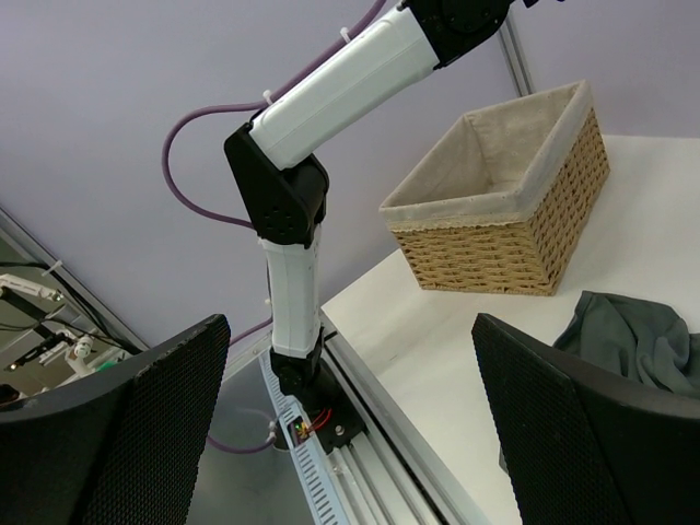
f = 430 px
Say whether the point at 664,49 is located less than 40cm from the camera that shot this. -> No
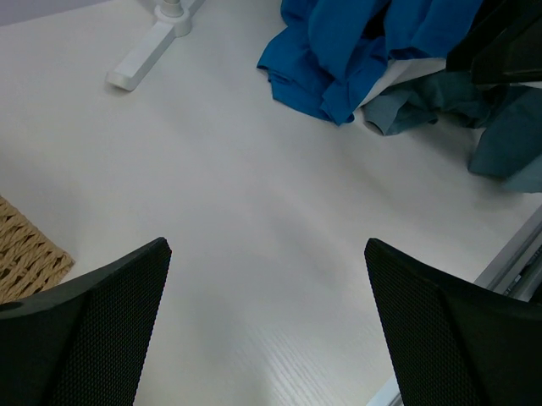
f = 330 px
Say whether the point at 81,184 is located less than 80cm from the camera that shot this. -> Yes
